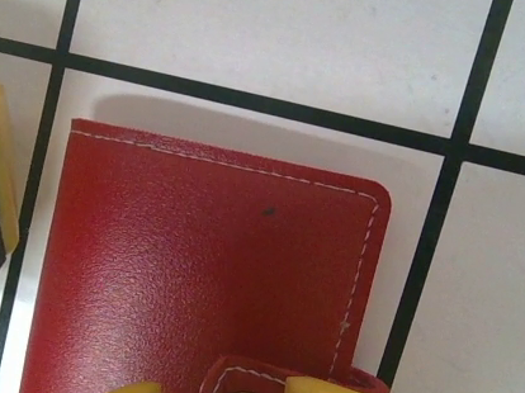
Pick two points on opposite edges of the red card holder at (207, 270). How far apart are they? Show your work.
Actual size ≈ 7.2 cm
Edge pixels: (37, 302), (350, 365)
Size in the image = √((350 − 37)² + (365 − 302)²) = 319 px
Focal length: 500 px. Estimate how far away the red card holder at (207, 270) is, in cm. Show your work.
Distance from the camera = focal length × actual size / size in the image = 500 × 7.2 / 319 = 11.3 cm
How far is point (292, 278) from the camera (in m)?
0.102
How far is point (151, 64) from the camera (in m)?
0.125
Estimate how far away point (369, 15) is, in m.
0.112
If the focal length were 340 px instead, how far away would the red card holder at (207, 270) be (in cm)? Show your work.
Distance from the camera = focal length × actual size / size in the image = 340 × 7.2 / 319 = 7.7 cm
